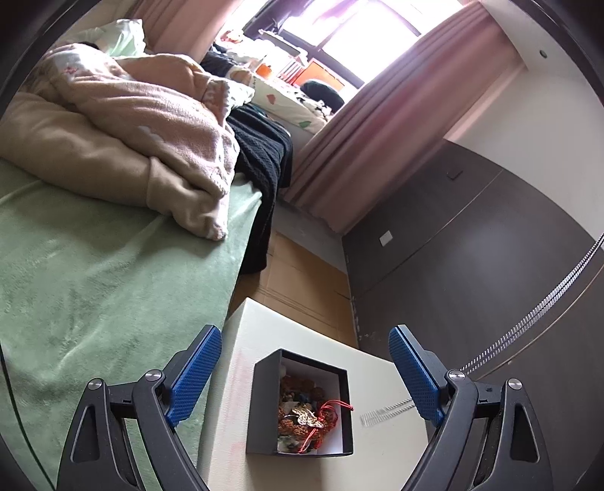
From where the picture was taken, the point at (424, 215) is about 120.0 centimetres away.
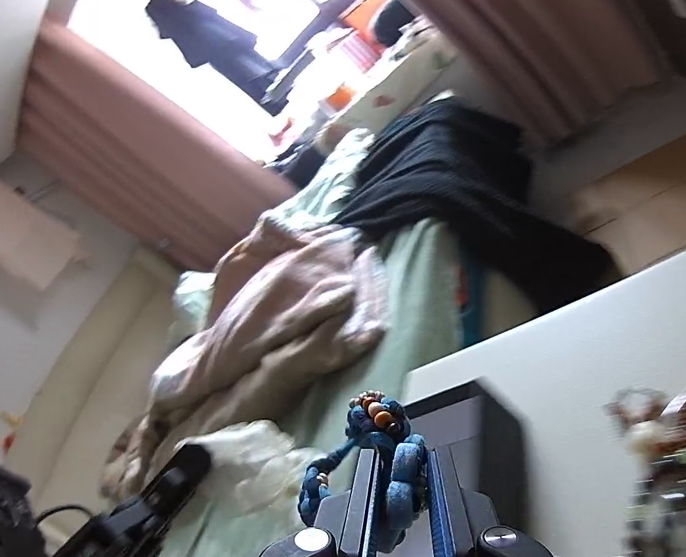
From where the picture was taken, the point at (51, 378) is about 178.0 centimetres away.
